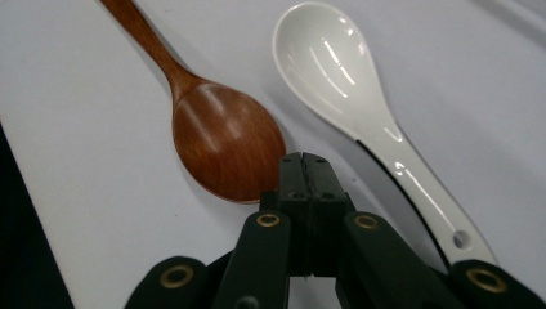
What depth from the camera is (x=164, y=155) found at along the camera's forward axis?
0.131 m

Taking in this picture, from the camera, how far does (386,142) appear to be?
0.369ft

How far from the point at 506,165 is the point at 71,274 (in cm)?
18.5

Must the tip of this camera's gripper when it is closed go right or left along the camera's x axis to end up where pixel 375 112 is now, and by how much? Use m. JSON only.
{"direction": "right", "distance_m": 0.034}

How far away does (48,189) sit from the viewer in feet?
0.429

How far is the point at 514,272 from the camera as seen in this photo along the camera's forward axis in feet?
0.329

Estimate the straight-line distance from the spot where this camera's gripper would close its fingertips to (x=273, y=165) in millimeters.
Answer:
17

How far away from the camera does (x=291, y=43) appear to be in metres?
0.127

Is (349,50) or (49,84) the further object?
(49,84)

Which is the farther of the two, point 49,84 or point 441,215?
point 49,84

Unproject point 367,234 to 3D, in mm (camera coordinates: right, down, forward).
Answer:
(22, 18, 63)

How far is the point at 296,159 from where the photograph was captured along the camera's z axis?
9.5 cm

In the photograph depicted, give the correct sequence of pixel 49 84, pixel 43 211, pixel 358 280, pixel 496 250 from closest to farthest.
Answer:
pixel 358 280, pixel 496 250, pixel 43 211, pixel 49 84

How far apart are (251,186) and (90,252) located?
7.9cm

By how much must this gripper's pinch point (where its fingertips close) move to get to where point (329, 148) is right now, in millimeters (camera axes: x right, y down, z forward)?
(16, -9, 12)

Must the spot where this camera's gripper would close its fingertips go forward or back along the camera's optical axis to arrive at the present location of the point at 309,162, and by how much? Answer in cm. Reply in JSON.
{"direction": "back", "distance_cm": 2.0}

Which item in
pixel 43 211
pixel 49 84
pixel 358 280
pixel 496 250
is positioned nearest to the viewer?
pixel 358 280

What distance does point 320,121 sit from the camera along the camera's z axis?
13.0cm

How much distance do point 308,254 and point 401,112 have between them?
0.281 feet

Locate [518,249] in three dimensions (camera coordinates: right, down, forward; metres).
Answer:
(0.090, 0.035, 0.103)

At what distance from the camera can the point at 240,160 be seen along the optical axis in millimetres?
98

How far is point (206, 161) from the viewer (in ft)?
0.328

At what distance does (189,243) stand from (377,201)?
7.9 cm

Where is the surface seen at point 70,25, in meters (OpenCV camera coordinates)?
(-0.125, -0.080, 0.171)

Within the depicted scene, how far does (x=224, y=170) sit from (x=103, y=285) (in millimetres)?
72

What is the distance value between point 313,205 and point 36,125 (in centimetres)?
15.5

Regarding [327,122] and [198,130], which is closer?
[198,130]
